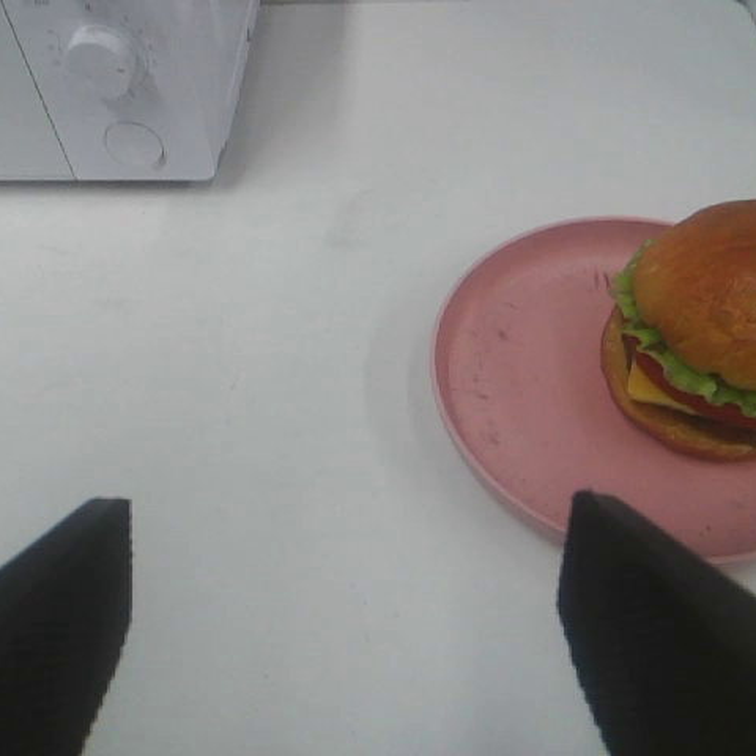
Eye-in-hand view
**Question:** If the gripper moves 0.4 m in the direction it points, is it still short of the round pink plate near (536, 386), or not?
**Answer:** No

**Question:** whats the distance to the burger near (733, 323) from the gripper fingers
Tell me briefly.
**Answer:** The straight-line distance between the gripper tips and the burger near (733, 323) is 0.27 m.

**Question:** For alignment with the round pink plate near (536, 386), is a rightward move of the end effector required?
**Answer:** Yes

